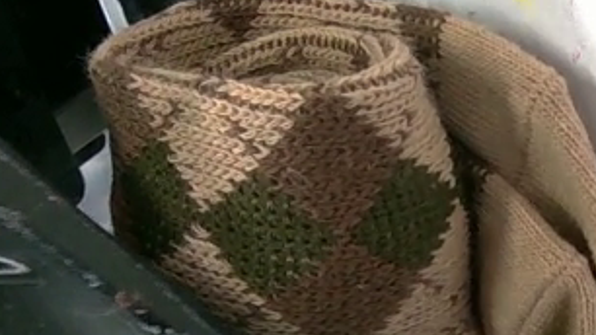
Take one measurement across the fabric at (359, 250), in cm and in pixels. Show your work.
Actual span ≈ 5.1 cm
Edges: (218, 314), (589, 146)
Span in pixels = √((589 - 218)² + (314 - 146)²) = 407 px
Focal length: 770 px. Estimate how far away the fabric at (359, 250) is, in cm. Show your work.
Distance = focal length × actual span / span in pixels = 770 × 5.1 / 407 = 9.6 cm
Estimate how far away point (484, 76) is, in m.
0.10
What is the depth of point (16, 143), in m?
0.14
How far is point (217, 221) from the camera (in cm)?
9.1
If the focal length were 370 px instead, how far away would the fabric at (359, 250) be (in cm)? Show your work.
Distance = focal length × actual span / span in pixels = 370 × 5.1 / 407 = 4.6 cm
